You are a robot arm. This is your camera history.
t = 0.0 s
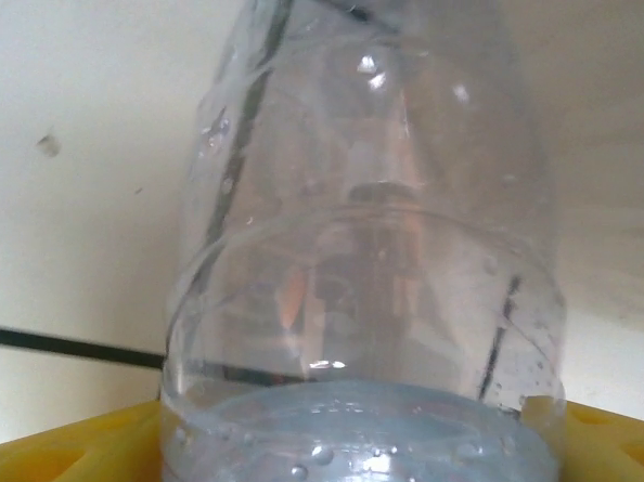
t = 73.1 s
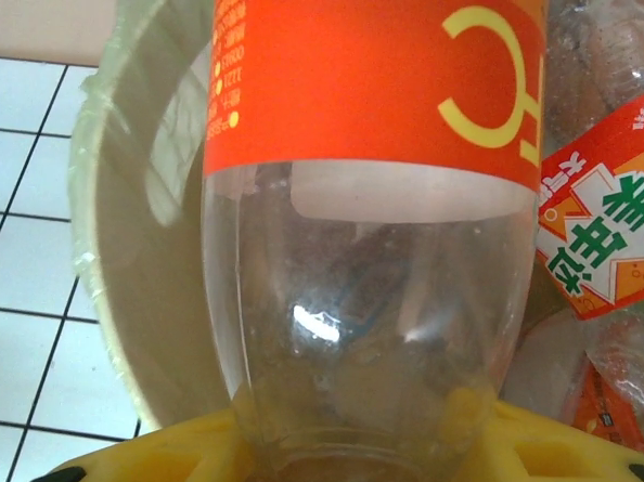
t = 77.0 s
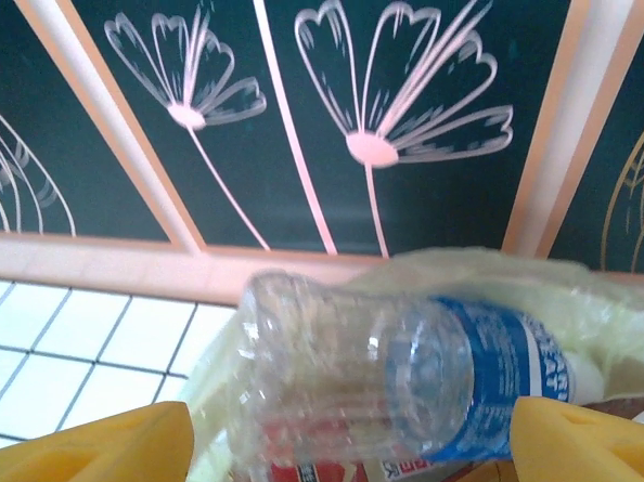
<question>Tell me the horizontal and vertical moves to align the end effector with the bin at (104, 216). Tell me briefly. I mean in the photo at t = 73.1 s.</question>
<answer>Needs 6.9 cm to the left and 3.1 cm up to point at the bin at (104, 216).</answer>
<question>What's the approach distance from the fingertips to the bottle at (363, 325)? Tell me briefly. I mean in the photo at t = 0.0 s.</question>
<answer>About 3.0 cm along the axis.</answer>
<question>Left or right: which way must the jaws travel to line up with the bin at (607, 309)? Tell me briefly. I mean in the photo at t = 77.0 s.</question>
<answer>Right, no doubt.</answer>
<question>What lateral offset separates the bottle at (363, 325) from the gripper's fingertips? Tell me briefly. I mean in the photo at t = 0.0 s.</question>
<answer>Around 0.4 cm to the right.</answer>
